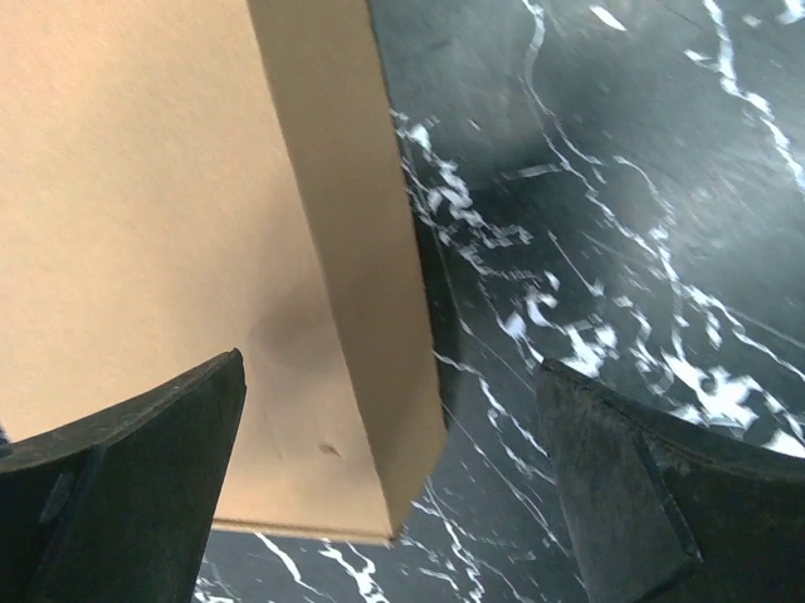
Prompt: Does the cardboard @ 205,201 sit on the left-hand side of the gripper in this picture? Answer yes or no.
Response: yes

Prompt: How far does the hand need to go straight ahead to be even with the cardboard @ 205,201? No need to be exact.
Response: 3 centimetres

